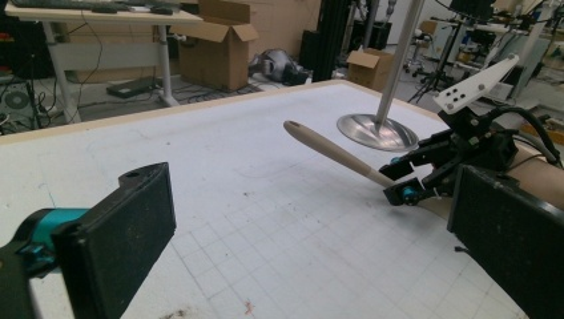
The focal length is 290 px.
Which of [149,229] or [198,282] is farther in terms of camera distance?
[198,282]

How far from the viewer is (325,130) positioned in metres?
0.511

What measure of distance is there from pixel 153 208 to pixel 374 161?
1.301 feet

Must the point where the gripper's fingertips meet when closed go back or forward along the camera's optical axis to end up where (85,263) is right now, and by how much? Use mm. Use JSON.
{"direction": "back", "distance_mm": 59}

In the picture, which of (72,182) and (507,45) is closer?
(72,182)

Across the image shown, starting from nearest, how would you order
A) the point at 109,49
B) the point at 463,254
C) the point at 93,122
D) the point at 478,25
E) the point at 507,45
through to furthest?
the point at 463,254, the point at 93,122, the point at 109,49, the point at 507,45, the point at 478,25

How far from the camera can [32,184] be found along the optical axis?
30.9 cm

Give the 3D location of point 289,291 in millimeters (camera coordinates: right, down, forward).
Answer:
(6, 108, 236)

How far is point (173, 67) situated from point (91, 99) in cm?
70.3

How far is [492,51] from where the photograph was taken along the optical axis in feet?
10.259

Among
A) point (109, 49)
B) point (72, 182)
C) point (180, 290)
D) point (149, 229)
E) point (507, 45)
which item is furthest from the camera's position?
point (507, 45)

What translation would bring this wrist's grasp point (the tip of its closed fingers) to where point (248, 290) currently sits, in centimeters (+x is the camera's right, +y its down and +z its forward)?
(-3.7, 9.9, 12.0)

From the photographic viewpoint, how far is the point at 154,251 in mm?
81

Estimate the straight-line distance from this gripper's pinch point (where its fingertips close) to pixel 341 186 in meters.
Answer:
0.266

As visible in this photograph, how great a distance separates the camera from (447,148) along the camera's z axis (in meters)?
0.326

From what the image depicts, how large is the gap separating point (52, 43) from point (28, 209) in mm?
1697

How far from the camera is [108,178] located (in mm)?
330

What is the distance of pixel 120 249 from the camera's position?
2.56 inches

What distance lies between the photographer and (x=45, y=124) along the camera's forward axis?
1.616 metres

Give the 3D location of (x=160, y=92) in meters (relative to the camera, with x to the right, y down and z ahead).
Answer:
(-0.908, -0.499, 2.144)

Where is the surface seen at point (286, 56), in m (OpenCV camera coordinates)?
(0.039, -0.922, 2.585)

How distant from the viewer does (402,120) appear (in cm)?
60.1

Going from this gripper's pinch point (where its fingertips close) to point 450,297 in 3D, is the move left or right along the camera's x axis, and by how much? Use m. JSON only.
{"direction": "right", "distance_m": 0.137}

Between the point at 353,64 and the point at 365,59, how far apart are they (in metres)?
0.121

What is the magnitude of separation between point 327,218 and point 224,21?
2310 millimetres

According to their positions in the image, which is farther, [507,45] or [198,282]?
[507,45]

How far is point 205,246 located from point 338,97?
0.507 metres
